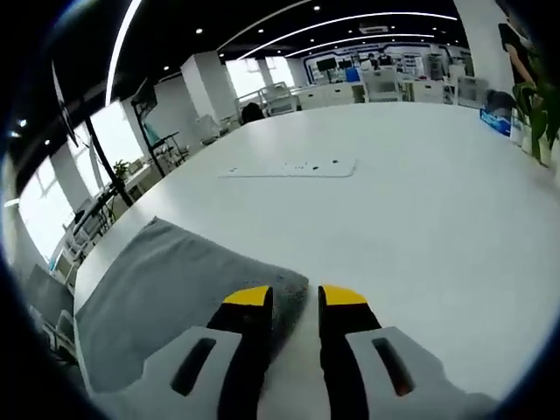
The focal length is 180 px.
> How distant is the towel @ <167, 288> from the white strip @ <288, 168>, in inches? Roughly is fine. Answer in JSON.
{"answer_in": 10}
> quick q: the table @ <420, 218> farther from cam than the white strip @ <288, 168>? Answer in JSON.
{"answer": false}
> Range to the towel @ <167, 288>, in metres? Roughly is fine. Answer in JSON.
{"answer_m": 0.15}
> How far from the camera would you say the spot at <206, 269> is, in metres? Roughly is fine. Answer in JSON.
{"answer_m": 0.16}
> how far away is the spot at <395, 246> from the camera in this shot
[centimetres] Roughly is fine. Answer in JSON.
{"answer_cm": 14}
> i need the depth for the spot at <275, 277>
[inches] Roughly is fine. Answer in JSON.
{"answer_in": 5}
